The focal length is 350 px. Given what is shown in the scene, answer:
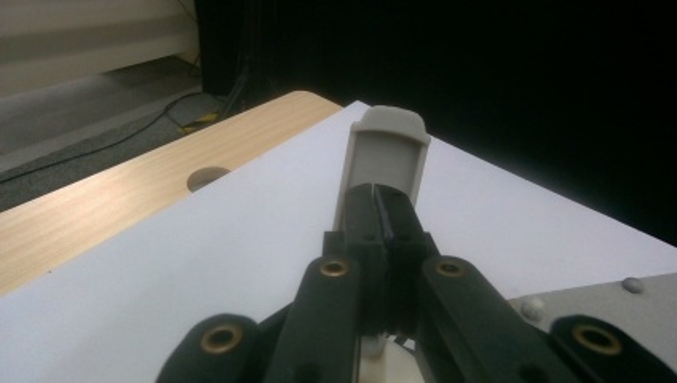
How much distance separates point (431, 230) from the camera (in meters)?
0.338

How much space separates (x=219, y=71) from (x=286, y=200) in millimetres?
1374

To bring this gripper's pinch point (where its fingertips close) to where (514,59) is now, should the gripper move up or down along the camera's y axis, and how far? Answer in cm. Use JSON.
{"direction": "up", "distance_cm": 21.9}

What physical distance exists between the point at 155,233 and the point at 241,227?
0.068 metres

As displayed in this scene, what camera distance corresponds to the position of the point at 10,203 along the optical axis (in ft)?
3.634

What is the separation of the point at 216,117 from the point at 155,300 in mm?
1475

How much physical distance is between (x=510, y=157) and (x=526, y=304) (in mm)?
617

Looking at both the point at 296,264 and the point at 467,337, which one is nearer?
the point at 467,337

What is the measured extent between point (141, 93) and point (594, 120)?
182.1cm

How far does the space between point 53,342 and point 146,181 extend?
178 mm

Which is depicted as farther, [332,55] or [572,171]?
[332,55]

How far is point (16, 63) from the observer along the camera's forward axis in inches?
43.36

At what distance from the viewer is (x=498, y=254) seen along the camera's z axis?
32.8 cm

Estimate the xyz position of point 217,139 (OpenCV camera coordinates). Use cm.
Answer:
(-14.9, -6.4, 42.7)

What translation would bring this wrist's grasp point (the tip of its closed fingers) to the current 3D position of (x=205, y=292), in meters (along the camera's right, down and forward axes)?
(-0.106, 0.066, 0.137)

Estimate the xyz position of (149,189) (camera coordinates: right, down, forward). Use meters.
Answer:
(-0.190, -0.003, 0.346)

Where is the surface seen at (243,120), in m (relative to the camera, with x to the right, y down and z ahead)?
(-0.128, -0.096, 0.467)

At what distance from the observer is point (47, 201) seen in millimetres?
312

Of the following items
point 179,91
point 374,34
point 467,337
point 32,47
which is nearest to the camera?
point 467,337

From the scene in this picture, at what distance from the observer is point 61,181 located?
3.971 feet

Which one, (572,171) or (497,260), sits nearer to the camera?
(497,260)

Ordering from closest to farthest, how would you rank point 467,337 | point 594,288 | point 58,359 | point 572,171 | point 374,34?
point 467,337, point 594,288, point 58,359, point 572,171, point 374,34

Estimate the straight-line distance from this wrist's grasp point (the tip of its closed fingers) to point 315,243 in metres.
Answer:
0.193

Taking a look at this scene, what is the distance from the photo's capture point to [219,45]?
1.418m

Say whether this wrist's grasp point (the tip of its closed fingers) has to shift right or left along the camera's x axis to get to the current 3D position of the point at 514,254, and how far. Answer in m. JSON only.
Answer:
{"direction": "right", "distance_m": 0.160}

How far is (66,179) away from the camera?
4.009ft

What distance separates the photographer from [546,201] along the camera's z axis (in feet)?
1.329
